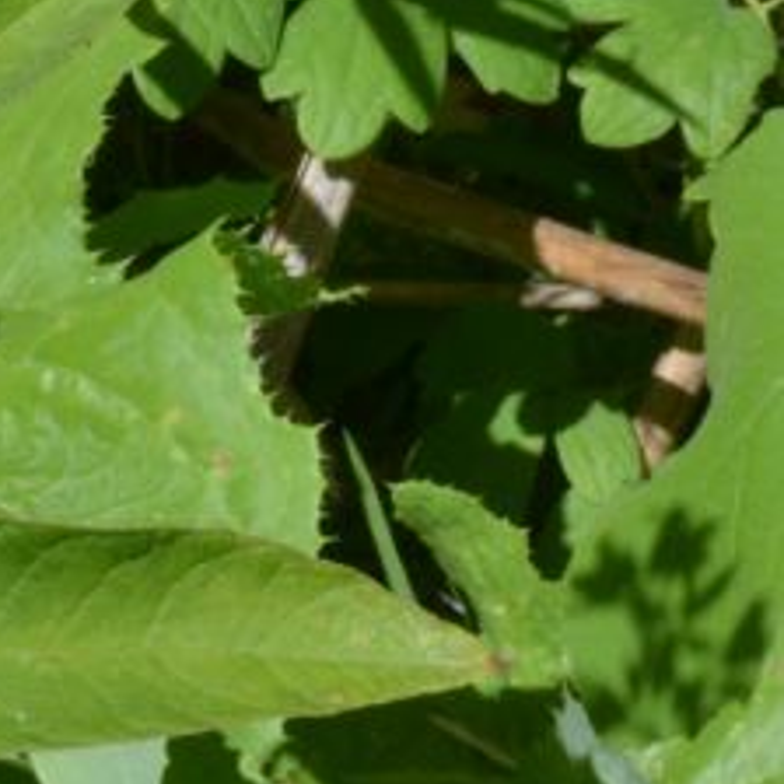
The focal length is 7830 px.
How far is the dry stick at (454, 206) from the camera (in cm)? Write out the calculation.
Endpoints: (202, 116), (706, 311)
Actual span ≈ 8.1 cm
Span in the image = √((706 - 202)² + (311 - 116)²) = 540 px
Depth = focal length × actual span / span in the image = 7830 × 8.1 / 540 = 117.5 cm
